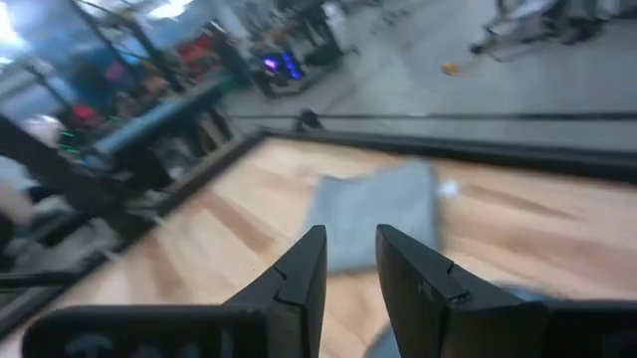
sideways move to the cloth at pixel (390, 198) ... right: 66 millimetres
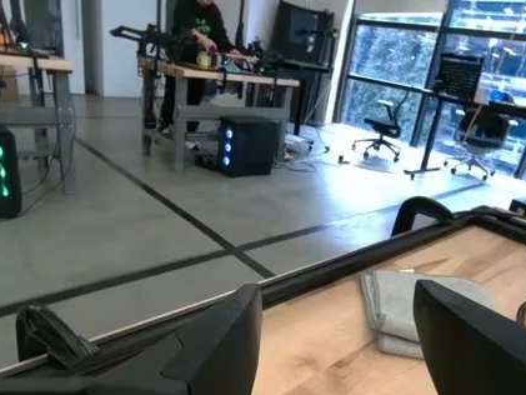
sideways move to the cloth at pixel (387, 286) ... right: 92 millimetres
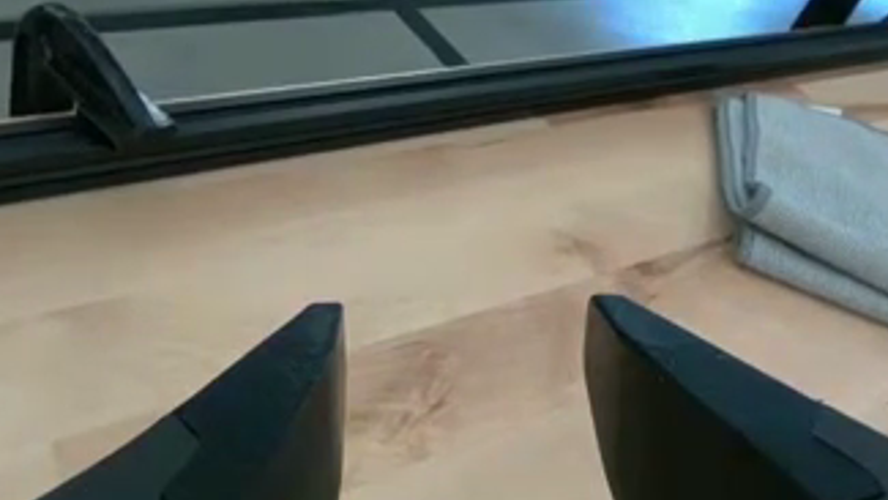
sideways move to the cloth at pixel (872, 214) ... right: 216 millimetres
